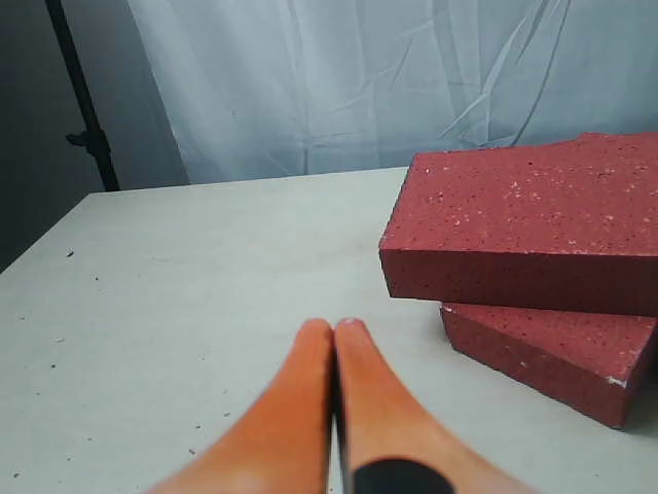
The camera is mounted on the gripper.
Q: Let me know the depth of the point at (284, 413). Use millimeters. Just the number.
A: 77
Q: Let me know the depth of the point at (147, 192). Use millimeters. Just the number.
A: 727
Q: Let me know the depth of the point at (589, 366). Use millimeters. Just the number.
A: 297
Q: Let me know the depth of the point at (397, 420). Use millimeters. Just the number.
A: 76
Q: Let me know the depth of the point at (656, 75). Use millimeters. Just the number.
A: 654
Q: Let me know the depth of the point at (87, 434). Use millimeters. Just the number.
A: 356
